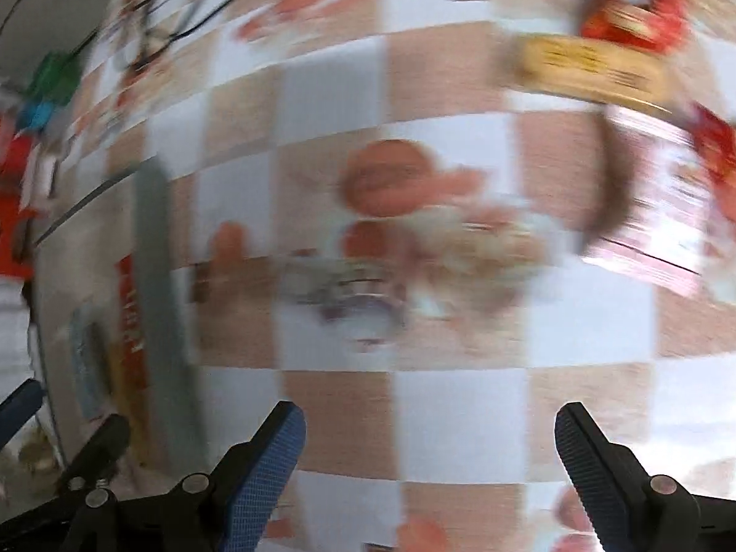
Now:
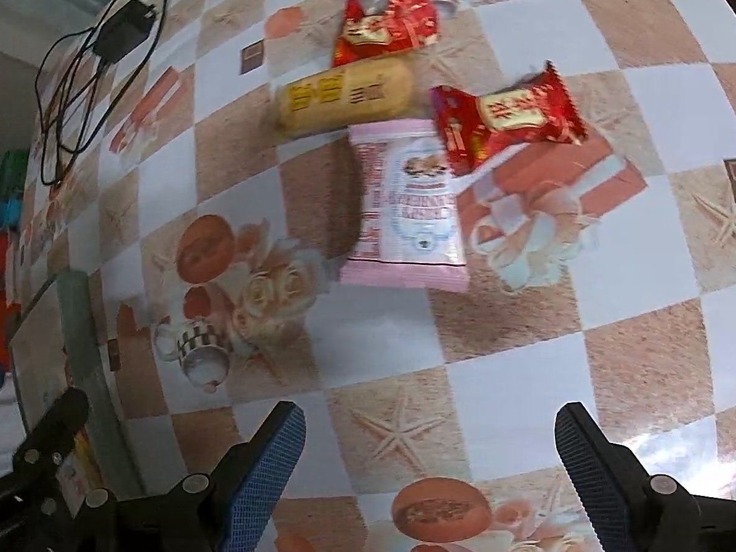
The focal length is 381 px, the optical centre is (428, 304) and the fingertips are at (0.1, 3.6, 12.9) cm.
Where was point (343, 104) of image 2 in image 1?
[604, 80]
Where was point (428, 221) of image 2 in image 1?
[686, 226]
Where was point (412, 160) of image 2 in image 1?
[681, 166]
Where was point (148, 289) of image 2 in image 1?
[279, 210]
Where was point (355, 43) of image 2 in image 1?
[616, 25]
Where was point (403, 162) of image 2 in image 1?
[669, 163]
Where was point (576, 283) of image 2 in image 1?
out of view
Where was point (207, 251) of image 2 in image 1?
[394, 181]
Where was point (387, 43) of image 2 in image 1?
[649, 40]
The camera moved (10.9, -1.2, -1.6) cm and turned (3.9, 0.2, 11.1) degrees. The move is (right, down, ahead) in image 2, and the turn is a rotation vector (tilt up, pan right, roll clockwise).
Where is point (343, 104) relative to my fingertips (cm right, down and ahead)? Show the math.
Same point in image 1: (604, 80)
Lens distortion: too large to triangulate
Depth ≈ 17.4 cm
Right of the camera ≈ -4.4 cm
Down from the camera ≈ -10.3 cm
Offset = (right, down, depth) − fingertips = (-4.4, -10.3, 17.4) − (0.1, 3.6, 12.9) = (-4.5, -13.9, 4.5) cm
Would the fingertips close on that exact spot? no
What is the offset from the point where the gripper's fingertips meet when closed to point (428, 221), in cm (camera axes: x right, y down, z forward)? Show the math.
Same point in image 1: (686, 226)
Lens distortion: too large to triangulate
Depth ≈ 16.2 cm
Right of the camera = (x − centre x) × depth ÷ focal length = (428 − 428) × 16.2 ÷ 381 = 0.0 cm
Down from the camera = (y − centre y) × depth ÷ focal length = (221 − 304) × 16.2 ÷ 381 = -3.5 cm
Offset = (right, down, depth) − fingertips = (0.0, -3.5, 16.2) − (0.1, 3.6, 12.9) = (-0.1, -7.1, 3.3) cm
Would the fingertips close on that exact spot? no
